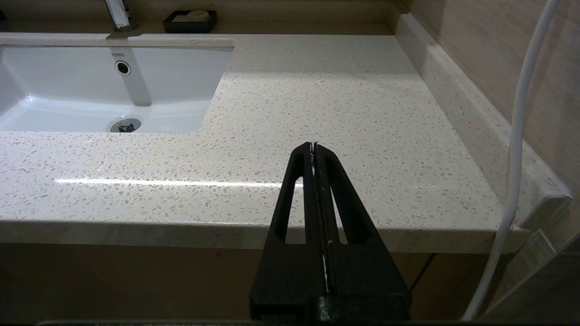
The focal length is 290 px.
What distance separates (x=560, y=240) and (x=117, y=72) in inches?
28.35

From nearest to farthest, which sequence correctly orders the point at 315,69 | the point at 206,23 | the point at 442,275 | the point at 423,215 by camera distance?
the point at 423,215 → the point at 442,275 → the point at 315,69 → the point at 206,23

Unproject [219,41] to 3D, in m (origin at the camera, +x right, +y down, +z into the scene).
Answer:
(-0.136, -0.232, 0.550)

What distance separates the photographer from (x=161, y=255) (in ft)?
0.99

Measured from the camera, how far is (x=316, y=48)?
20.12 inches

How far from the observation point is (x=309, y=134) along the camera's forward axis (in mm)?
329

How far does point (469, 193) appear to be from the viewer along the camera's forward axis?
266 millimetres

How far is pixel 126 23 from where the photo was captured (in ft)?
1.90

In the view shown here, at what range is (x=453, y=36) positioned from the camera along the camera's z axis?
36.7 cm

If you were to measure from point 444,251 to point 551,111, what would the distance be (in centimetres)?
14.1

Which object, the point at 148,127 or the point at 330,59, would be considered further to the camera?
the point at 148,127

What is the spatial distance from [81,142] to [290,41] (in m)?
0.37

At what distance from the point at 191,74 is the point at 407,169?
474 millimetres

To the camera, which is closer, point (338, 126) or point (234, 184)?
point (234, 184)

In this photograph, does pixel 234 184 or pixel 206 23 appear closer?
pixel 234 184

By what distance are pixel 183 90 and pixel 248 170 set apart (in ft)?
1.33

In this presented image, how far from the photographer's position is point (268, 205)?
25.4 cm

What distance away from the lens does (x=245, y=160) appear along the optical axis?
298 mm

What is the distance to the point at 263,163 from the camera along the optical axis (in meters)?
0.29

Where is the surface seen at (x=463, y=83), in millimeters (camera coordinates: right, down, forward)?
(194, -91, 327)

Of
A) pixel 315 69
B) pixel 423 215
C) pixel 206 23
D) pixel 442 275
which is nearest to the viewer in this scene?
pixel 423 215

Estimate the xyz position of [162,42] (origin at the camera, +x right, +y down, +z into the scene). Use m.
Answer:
(-0.247, -0.235, 0.559)

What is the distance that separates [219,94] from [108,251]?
0.23 m
